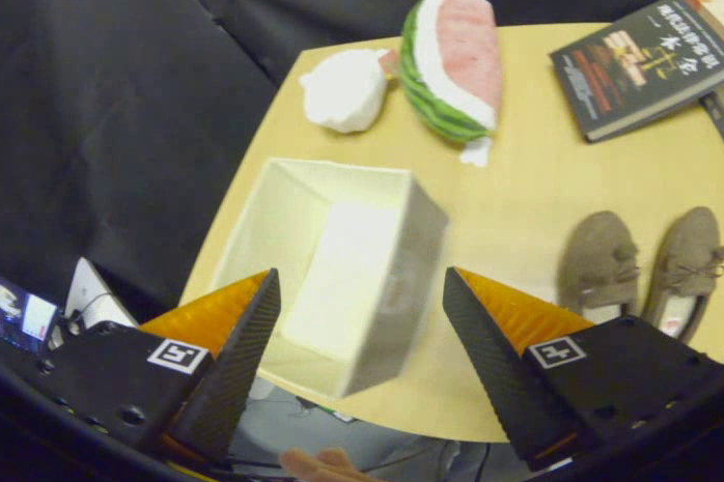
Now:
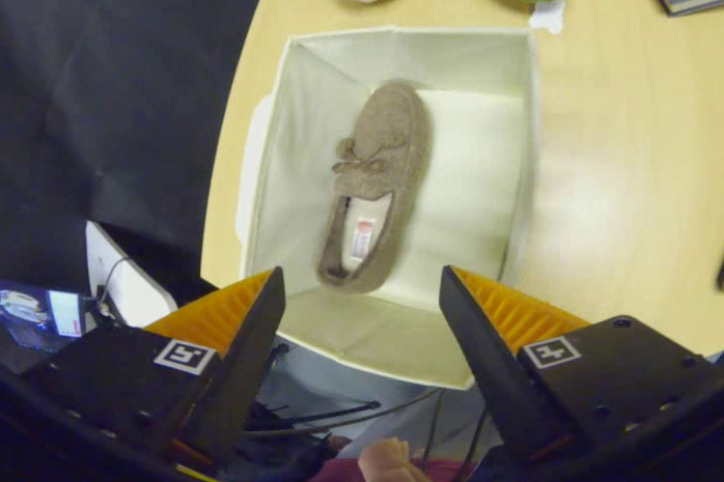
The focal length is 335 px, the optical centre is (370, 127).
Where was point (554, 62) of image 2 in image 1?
[472, 194]
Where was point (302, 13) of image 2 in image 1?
[294, 134]
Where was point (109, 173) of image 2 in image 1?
[112, 225]
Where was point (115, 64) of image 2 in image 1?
[139, 137]
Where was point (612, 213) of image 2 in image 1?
hidden
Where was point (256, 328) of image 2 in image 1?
on the gripper
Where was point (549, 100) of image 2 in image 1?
[460, 220]
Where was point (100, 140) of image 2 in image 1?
[111, 196]
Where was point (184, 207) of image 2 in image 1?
[171, 272]
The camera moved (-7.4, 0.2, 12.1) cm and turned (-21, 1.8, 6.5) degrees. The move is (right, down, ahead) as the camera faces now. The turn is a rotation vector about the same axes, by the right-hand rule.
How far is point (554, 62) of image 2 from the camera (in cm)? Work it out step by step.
Match in image 1: (472, 194)
Lens distortion: too large to triangulate
Depth by eye ~ 31.4 cm
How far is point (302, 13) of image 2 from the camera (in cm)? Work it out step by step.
Match in image 1: (294, 134)
Lens distortion: too large to triangulate
Depth by eye ~ 49.2 cm
